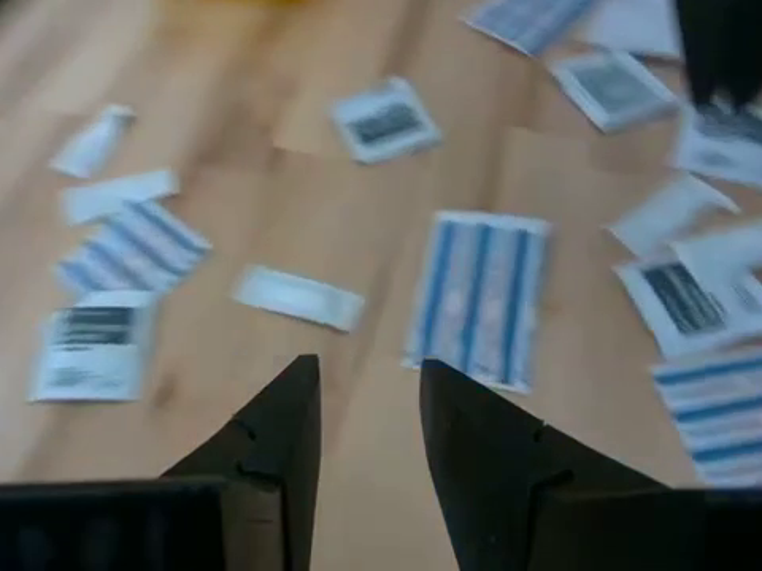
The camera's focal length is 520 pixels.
If you tore the picture into two strips with a vertical tear separating the blue-striped packet at (477, 292) from the striped strip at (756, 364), which strip would the striped strip be on, the right or left strip?

Right

Should I tell a person facing the camera to turn to their left from the blue-striped packet at (477, 292) to find the striped packet at (145, 251)?

No

Knock the striped strip into the striped packet at (145, 251): which way does the striped packet at (145, 251) go on camera, right or left?

Left

Is a small leftward camera yaw a good way to centre the plain white packet at (685, 199)?

No

Turn the image upside down: which of the striped packet at (145, 251) or the striped strip would now appear lower?

The striped packet

